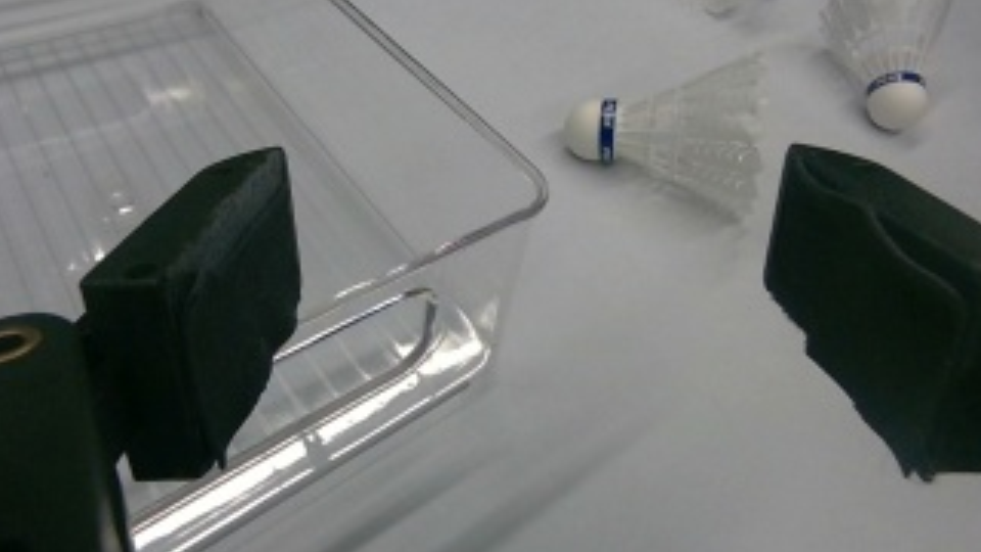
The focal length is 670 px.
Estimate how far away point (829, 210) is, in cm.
8.7
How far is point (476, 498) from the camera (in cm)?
18.3
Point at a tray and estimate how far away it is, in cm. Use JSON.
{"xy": [96, 41], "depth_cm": 30.8}
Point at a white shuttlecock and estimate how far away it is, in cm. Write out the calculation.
Pixel: (881, 19)
Endpoints: (822, 29), (926, 52)
Apparent span = √((926 - 822)² + (52 - 29)²) = 107 px
Real span ≈ 5.5 cm
Depth = focal length × real span / apparent span = 670 × 5.5 / 107 = 34.4 cm
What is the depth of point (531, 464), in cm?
19.2
